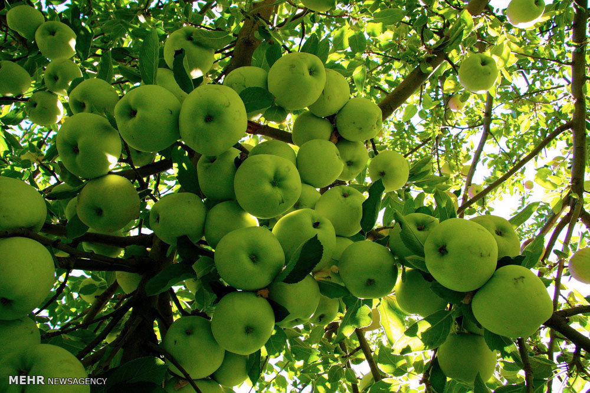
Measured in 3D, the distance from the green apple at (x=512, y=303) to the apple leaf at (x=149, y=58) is 474 mm.
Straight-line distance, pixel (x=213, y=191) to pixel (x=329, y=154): 165 mm.
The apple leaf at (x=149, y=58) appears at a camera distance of 536 mm.
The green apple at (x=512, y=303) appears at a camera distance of 405 mm.
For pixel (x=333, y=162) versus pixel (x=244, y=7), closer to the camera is pixel (x=333, y=162).
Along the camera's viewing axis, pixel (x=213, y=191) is 528 mm out.
